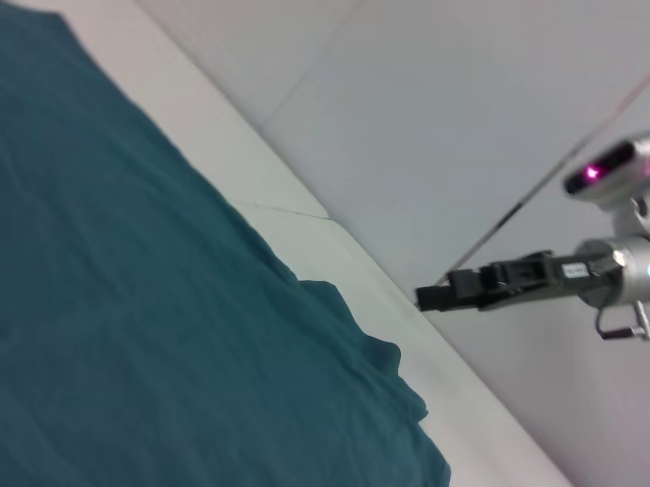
camera proximity pixel (224, 93) vs pixel (531, 334): pixel (531, 334)
pixel (141, 62)-pixel (305, 261) closer to camera: pixel (305, 261)
more distant of pixel (263, 53) / pixel (593, 95): pixel (263, 53)
camera range to pixel (236, 469): 35.5 cm
